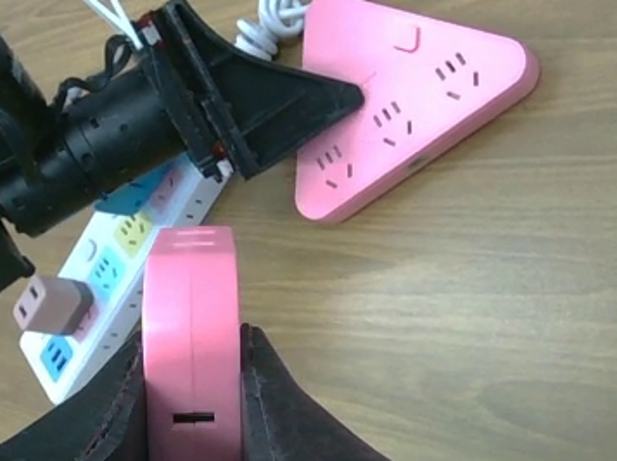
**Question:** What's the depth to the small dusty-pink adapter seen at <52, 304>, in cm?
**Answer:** 48.2cm.

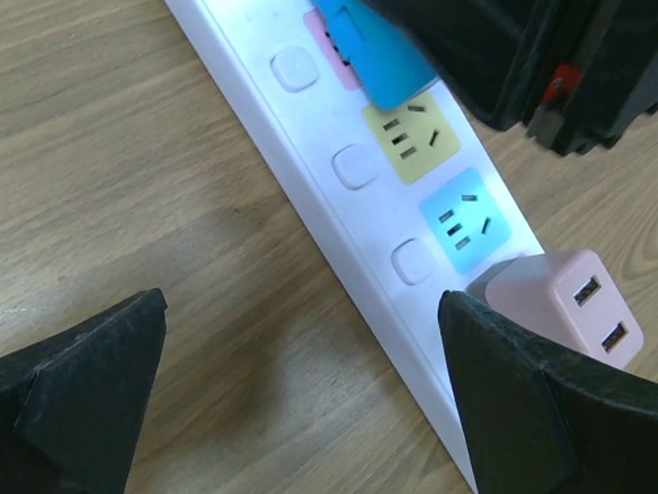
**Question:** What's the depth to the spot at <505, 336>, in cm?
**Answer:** 10.4cm.

